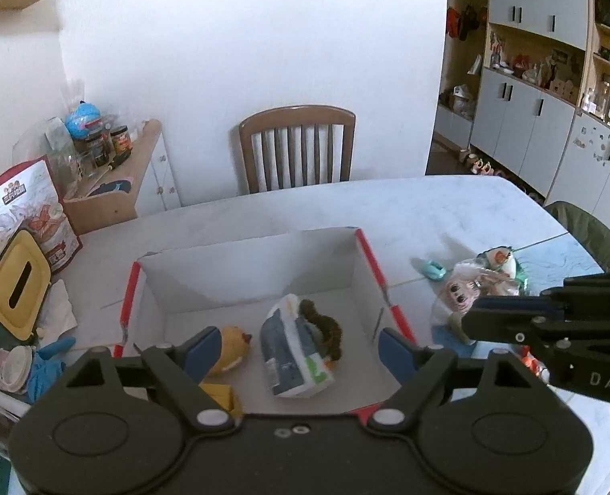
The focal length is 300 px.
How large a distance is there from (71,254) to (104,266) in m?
0.10

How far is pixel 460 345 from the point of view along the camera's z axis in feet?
1.14

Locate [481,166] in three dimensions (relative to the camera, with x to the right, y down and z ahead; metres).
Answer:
(1.555, -0.736, 2.238)

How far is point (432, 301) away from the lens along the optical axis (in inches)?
15.94

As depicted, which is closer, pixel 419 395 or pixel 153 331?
pixel 419 395

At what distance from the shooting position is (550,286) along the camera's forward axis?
0.41m

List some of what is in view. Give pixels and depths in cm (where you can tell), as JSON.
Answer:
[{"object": "doll", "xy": [461, 293], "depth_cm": 38.1}, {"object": "yellow plush", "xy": [232, 349], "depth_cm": 30.7}, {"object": "yellow card", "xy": [218, 391], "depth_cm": 27.5}, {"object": "yellow tissue box", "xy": [16, 285]}, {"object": "teal trinket", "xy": [431, 268], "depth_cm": 42.9}, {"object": "wooden chair", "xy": [299, 115], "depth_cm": 104.2}]

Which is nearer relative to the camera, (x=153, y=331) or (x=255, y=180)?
(x=153, y=331)

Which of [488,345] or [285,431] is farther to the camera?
[488,345]

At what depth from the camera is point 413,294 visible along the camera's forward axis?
1.368 ft

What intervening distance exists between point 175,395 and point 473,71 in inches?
118.81

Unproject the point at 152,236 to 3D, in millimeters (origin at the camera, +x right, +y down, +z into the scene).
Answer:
(-294, -25, 526)

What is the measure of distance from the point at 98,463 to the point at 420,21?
151.4 centimetres

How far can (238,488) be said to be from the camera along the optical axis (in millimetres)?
37

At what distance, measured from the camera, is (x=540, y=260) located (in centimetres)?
46.5

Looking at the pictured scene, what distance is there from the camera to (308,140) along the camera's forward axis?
1.16m

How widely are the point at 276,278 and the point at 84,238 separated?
47.3cm

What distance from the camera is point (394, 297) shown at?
414mm
